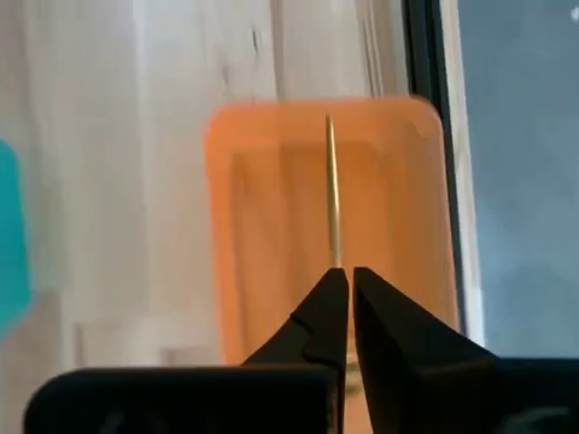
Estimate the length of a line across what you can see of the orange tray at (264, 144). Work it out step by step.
Real size ≈ 14.6 cm
Opposite edges: (214, 235), (447, 215)
Size in pixels = √((447 - 214)² + (235 - 215)²) = 234 px
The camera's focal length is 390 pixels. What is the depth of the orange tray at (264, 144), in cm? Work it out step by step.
Distance = focal length · real size / size in pixels = 390 · 14.6 / 234 = 24.3 cm
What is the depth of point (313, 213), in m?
0.268
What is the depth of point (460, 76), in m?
0.281
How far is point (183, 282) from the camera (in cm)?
25.2
